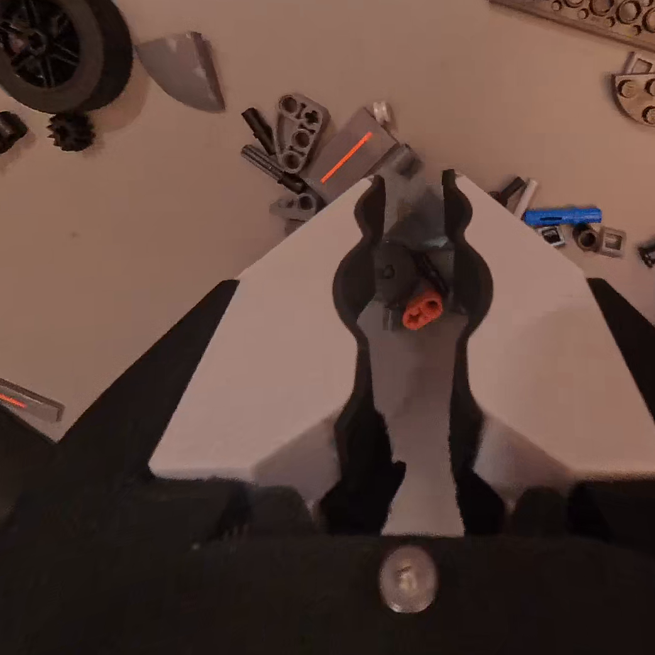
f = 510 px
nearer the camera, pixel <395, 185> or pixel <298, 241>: pixel <298, 241>
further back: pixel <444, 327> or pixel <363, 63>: pixel <444, 327>
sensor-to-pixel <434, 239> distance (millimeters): 166
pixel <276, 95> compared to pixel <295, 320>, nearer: pixel <295, 320>
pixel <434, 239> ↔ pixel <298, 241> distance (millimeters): 76
